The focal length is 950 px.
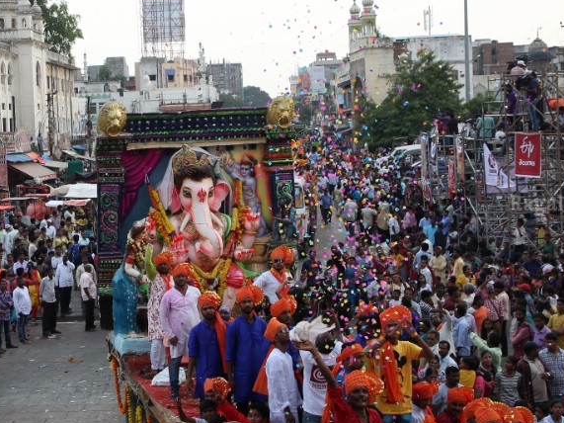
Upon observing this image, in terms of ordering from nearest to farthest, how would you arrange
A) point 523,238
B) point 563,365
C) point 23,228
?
point 563,365
point 523,238
point 23,228

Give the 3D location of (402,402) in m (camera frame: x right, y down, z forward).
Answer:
(0.88, 1.42, 7.30)

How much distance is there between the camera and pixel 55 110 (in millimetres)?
68674

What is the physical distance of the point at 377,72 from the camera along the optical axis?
226 feet

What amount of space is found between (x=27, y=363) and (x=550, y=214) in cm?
1044

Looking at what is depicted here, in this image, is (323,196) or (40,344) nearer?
(40,344)

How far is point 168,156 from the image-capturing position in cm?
1482

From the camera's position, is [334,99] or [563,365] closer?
[563,365]

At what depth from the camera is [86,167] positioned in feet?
143

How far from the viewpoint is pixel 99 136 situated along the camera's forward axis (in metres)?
14.7

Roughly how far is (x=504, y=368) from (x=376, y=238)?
8289 mm

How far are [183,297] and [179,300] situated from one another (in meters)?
0.06

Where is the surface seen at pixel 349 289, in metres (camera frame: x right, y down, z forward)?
(0.65, 0.76, 9.55)

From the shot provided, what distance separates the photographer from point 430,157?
26.9m

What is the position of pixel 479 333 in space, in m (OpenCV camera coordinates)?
(2.35, 1.46, 11.85)

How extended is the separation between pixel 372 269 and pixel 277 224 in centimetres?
239

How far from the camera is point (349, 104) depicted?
66.6 meters

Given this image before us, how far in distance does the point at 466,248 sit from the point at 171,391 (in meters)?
10.8

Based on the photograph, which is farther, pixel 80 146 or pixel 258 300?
pixel 80 146

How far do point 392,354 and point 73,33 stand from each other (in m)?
64.9

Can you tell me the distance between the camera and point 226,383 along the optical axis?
24.5ft

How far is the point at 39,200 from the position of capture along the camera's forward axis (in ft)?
102

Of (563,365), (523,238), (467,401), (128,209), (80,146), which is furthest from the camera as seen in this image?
(80,146)
